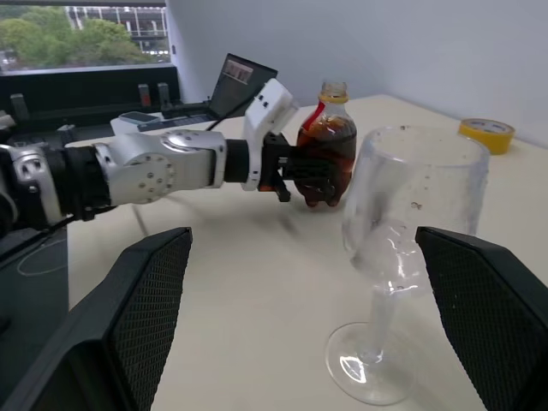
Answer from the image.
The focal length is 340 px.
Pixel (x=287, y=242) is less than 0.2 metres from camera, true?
No

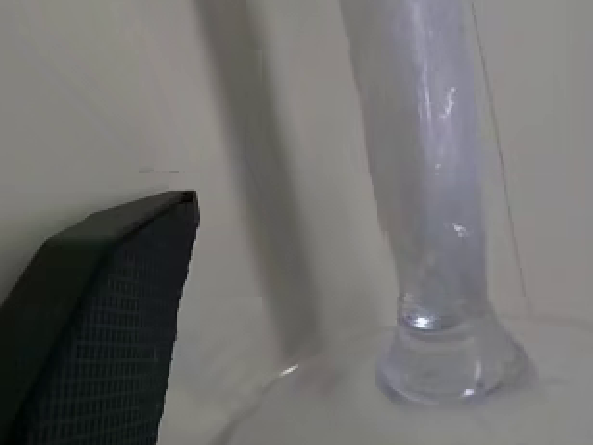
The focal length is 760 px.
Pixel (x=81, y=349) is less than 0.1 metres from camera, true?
Yes

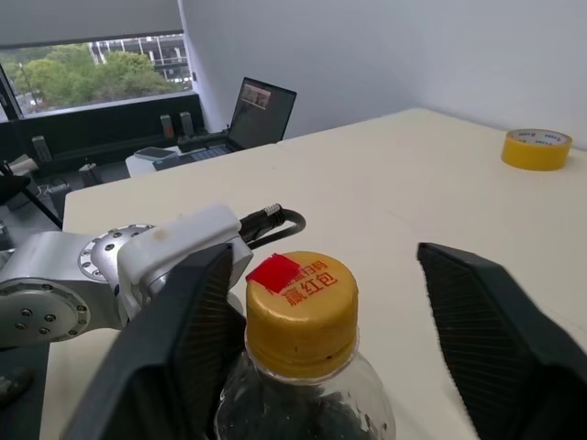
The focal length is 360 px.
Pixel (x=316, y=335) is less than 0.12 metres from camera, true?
Yes

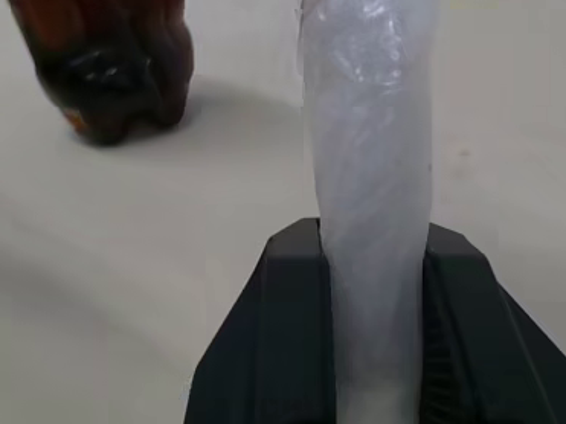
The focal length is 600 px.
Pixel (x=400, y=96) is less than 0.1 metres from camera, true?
Yes

